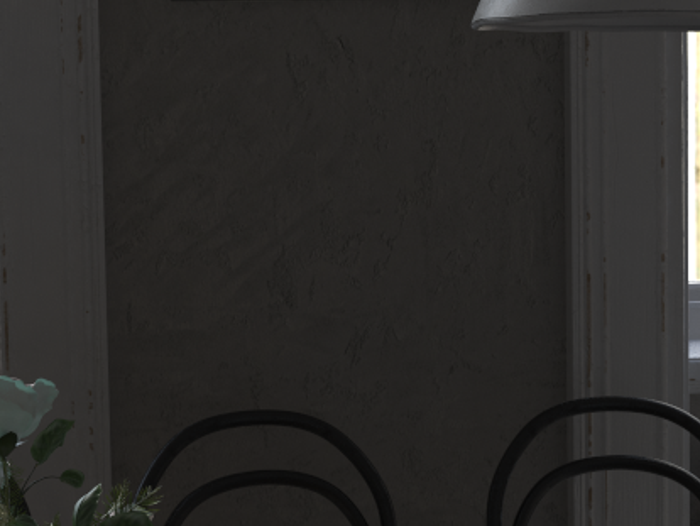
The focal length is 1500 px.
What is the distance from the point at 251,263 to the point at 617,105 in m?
0.64

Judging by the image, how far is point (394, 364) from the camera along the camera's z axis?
8.01 feet

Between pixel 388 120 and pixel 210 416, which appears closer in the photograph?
pixel 210 416

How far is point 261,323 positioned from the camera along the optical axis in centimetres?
240

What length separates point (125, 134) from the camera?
2336 mm

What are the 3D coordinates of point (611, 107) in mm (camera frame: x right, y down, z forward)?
(422, -252, 2420)

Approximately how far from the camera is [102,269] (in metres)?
2.32

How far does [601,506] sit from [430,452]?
30cm

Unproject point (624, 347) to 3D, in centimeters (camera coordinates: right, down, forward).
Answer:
(45, 14, 247)

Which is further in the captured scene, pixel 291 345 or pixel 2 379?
pixel 291 345

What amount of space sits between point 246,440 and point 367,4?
725mm

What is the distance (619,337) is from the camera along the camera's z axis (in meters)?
2.47

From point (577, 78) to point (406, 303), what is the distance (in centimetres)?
45

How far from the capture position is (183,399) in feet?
7.87

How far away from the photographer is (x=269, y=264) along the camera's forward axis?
2.39m

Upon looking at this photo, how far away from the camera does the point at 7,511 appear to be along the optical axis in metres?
1.36

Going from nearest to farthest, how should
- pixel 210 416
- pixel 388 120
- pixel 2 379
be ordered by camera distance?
1. pixel 2 379
2. pixel 210 416
3. pixel 388 120

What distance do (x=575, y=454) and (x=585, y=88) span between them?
1.95ft

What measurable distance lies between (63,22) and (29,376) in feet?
1.80

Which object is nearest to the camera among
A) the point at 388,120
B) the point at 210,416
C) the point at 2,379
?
the point at 2,379

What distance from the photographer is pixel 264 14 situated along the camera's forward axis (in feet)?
7.71

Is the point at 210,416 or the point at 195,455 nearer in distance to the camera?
the point at 210,416

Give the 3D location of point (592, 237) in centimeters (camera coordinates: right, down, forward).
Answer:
(39, -4, 244)
